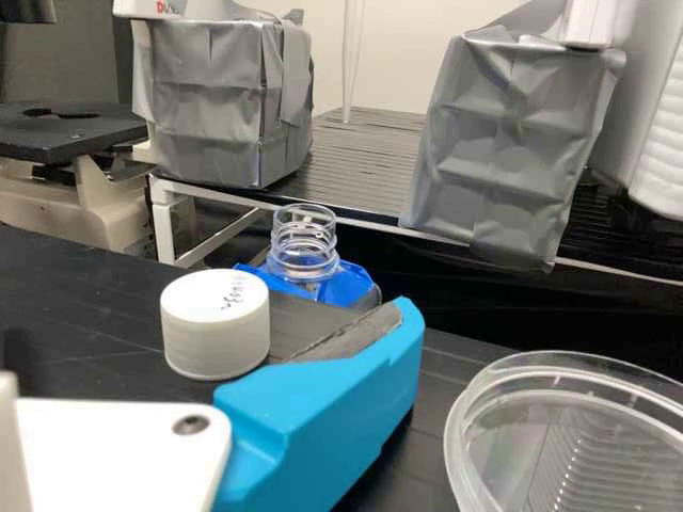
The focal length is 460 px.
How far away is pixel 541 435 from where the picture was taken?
0.513 feet

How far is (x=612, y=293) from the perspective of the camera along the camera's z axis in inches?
19.03

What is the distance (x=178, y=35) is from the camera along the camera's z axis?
32.1 cm

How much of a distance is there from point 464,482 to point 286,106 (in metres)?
0.29

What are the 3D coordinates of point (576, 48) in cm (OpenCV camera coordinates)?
(11.4, -10.1, 22.8)

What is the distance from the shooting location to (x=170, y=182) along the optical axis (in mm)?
374

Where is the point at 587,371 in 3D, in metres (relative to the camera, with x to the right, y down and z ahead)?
(0.086, 0.040, 0.164)

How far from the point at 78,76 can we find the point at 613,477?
1.16 metres

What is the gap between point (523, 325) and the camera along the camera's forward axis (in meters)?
0.51

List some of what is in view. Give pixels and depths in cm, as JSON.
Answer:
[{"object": "bottle", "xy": [304, 249], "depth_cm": 25.6}, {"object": "cap", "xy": [216, 321], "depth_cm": 16.3}]

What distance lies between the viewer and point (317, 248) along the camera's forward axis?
0.842ft

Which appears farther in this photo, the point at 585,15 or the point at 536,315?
the point at 536,315

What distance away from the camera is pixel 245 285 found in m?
0.18

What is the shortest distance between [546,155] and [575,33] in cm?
5.9

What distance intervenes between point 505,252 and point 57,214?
0.37 metres

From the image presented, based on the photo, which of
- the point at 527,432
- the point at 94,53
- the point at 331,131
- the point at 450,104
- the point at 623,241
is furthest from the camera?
the point at 94,53

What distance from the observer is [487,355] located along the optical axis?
0.617 feet

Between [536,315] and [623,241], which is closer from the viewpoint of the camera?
[623,241]
